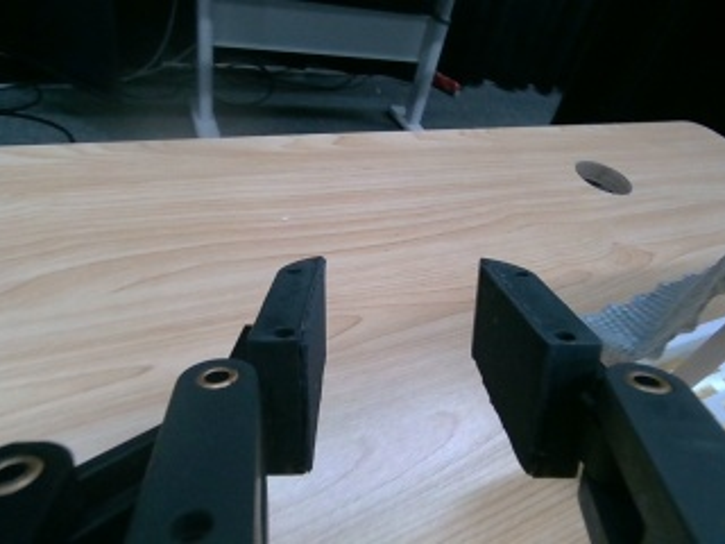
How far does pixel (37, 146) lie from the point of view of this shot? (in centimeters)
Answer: 29.0
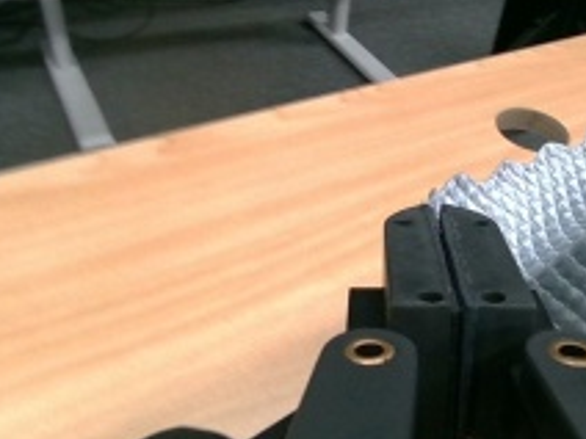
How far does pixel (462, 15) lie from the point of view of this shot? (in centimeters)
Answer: 202.1
